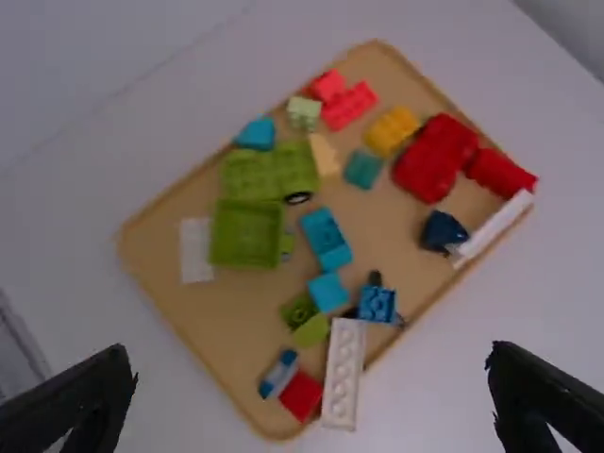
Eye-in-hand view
What is the maximum extent of the yellow block at (392,130)? Give it in cm. Format: JSON
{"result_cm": 6.1}

Teleop here, how wide is the white plate at (343,374) so I can set the jaws? Give it in cm. Format: JSON
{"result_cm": 3.3}

How far does the white plate at (343,374) extend at its longest? Give it in cm. Format: JSON
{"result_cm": 9.4}

